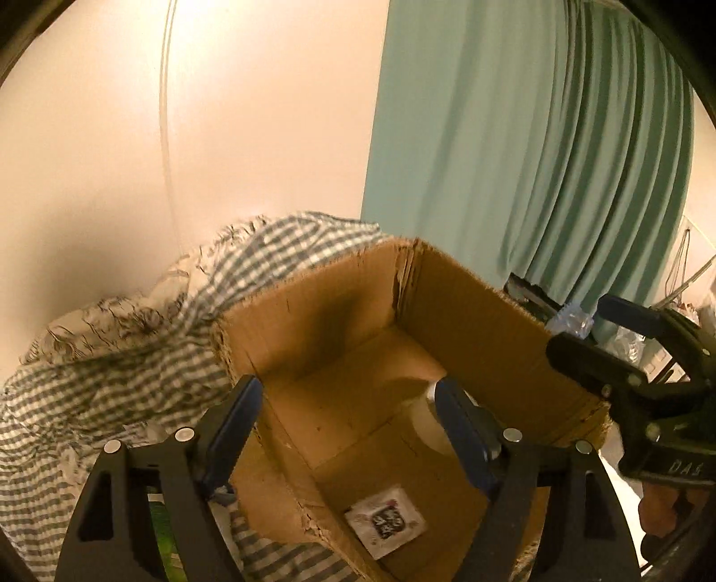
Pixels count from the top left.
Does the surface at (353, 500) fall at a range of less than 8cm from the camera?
No.

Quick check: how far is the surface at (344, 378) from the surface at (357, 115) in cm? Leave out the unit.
34.6

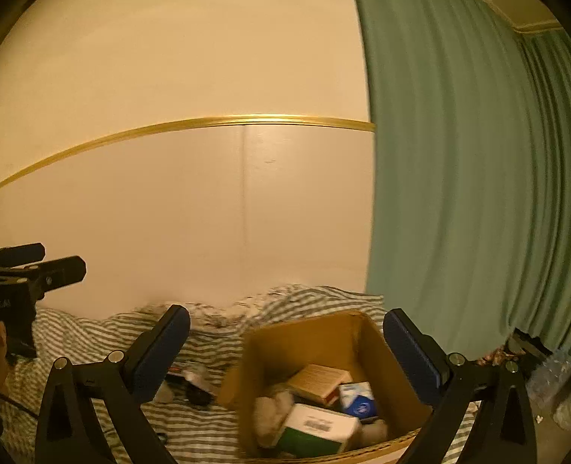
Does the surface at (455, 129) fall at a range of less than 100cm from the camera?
Yes.

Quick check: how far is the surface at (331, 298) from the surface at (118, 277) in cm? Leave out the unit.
52.4

